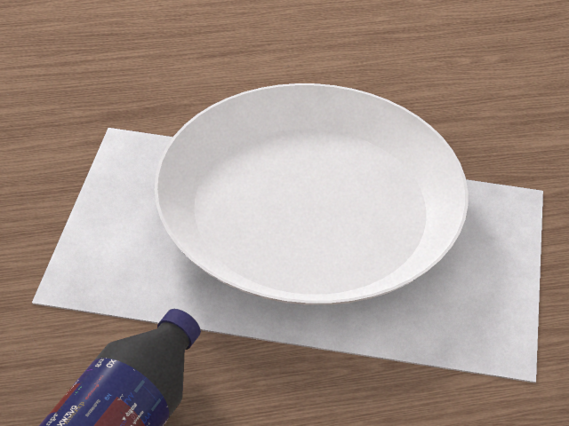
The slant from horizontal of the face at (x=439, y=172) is 40 deg.
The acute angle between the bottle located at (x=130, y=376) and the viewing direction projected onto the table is 27 deg.
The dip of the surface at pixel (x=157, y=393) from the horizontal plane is 54 deg.
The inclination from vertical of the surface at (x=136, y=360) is 82 deg.
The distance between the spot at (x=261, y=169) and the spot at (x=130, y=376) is 287 millimeters.
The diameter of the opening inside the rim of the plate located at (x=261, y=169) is 258 millimeters.
